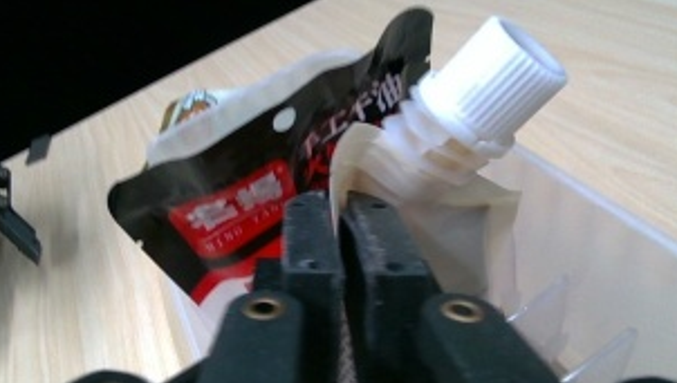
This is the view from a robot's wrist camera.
Can you tell how far the spot at pixel x=505, y=173 is from the camera? -> 18.8 cm.
How far into the scene is the spot at pixel x=319, y=278, counting from the camera? -> 7.6 cm.
Estimate the real-world distance between the spot at pixel x=660, y=32 and the spot at pixel x=21, y=184. -> 53.8 cm.
what depth is the spot at pixel x=579, y=337 at -> 18.5 cm.
If I'm looking through this camera, how far away is the spot at pixel x=660, y=32? -> 36.1 cm.
